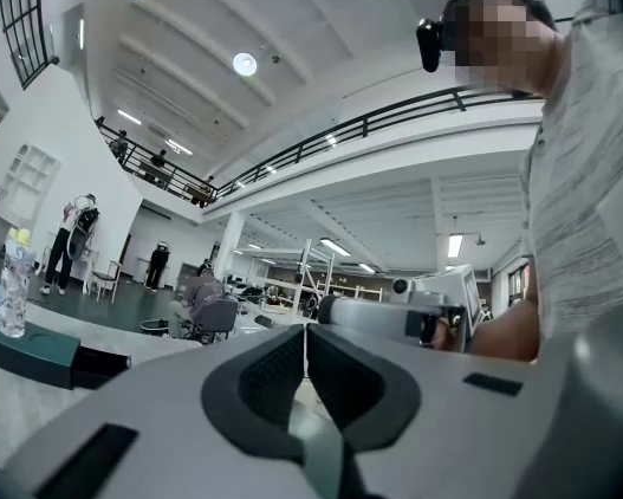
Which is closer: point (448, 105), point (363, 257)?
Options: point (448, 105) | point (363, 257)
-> point (448, 105)
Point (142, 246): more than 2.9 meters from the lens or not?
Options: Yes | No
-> Yes
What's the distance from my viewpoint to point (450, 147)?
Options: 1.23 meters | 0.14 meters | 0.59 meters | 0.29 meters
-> 1.23 meters
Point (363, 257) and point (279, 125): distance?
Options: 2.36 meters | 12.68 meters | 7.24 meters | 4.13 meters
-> 4.13 meters
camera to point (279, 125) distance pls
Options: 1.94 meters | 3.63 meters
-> 3.63 meters
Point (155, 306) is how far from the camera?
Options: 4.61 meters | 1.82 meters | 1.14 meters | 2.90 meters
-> 2.90 meters
